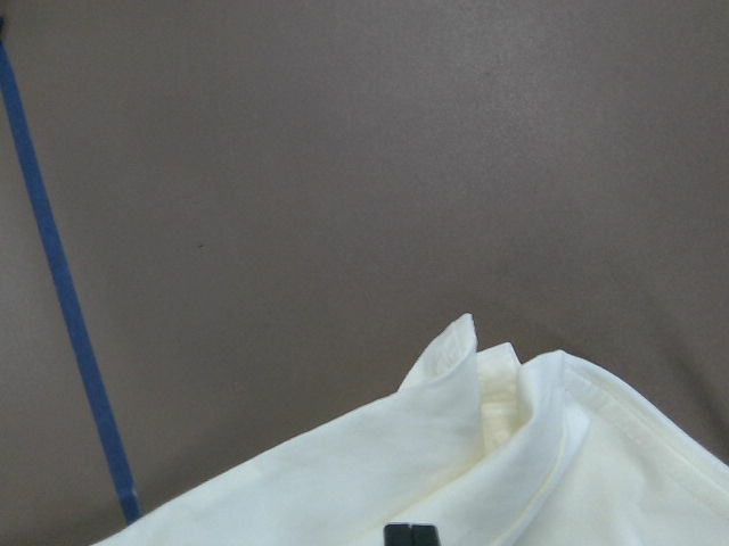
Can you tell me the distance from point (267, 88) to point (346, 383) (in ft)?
0.475

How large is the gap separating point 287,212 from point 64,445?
0.156 metres

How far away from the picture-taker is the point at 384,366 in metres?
0.225

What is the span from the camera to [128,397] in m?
0.249

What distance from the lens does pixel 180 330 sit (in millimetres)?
248

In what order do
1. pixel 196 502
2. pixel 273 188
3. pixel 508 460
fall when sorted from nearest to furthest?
1. pixel 508 460
2. pixel 196 502
3. pixel 273 188

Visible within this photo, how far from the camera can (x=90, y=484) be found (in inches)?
9.76

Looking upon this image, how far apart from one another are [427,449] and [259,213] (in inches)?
5.07

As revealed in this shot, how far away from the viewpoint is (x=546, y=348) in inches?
8.36

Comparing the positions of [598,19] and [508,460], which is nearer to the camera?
[508,460]

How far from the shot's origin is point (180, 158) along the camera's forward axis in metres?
0.259

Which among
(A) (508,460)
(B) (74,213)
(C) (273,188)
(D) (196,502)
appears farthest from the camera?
(B) (74,213)

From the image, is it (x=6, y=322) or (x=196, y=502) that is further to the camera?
(x=6, y=322)

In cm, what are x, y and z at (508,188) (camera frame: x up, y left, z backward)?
(3.5, -6.0, -22.3)

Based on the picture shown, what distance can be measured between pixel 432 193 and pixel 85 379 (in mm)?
188

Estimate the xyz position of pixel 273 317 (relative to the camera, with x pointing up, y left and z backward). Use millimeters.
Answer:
(-21, 42, -239)

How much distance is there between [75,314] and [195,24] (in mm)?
157

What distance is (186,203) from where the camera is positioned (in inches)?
10.05

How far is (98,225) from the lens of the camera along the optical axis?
0.866 ft

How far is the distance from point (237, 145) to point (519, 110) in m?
0.131

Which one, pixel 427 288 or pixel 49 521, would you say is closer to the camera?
pixel 427 288

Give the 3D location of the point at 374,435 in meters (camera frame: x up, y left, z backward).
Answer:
(-0.065, -0.003, -0.208)

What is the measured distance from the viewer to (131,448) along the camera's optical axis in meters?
0.246
